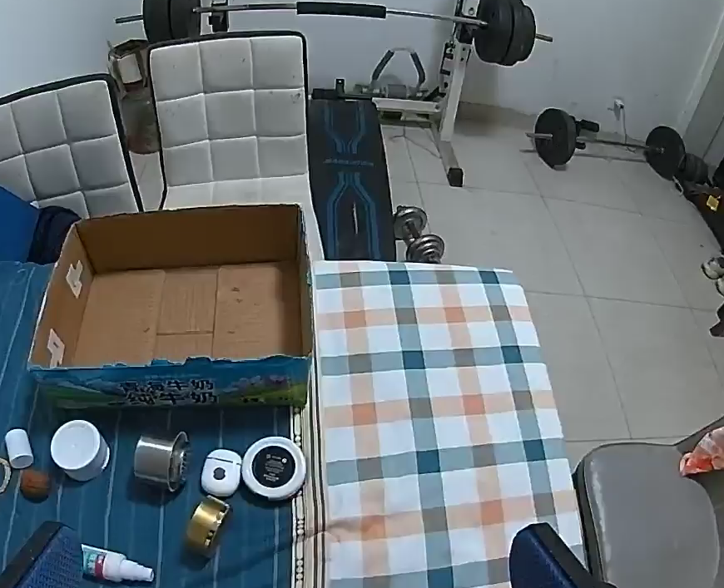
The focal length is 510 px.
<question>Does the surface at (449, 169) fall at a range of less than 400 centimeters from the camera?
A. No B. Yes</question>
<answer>B. Yes</answer>
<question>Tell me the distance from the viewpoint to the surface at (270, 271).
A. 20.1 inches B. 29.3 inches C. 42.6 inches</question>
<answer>B. 29.3 inches</answer>
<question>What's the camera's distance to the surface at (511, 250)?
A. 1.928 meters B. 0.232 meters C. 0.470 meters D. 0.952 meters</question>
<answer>A. 1.928 meters</answer>
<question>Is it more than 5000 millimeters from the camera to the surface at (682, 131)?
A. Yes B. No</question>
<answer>B. No</answer>
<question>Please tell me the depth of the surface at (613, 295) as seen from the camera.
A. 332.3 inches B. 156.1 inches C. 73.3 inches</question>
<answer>C. 73.3 inches</answer>
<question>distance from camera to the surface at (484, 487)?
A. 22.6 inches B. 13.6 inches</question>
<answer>A. 22.6 inches</answer>
